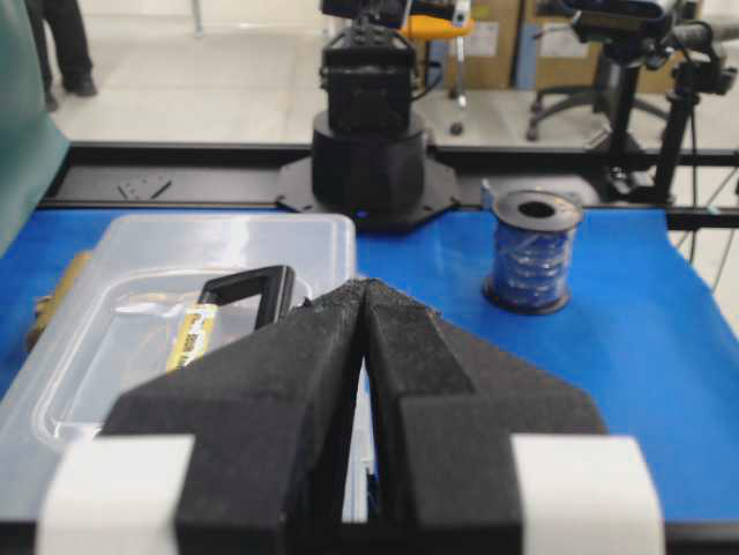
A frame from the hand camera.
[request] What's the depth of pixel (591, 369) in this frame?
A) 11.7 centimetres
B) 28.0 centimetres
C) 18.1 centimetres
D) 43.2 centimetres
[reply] A) 11.7 centimetres
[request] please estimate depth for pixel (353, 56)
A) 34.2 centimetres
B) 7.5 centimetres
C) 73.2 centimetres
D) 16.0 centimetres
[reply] C) 73.2 centimetres
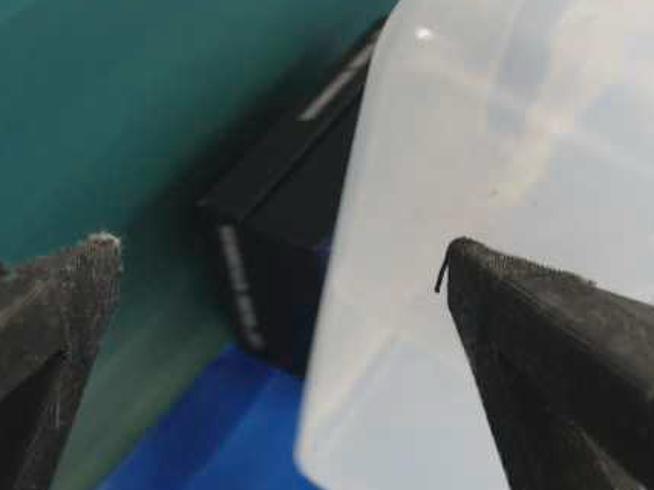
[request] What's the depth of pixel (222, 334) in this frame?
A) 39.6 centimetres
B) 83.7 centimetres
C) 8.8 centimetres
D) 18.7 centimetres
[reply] A) 39.6 centimetres
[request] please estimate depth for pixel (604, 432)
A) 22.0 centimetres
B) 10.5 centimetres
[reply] B) 10.5 centimetres
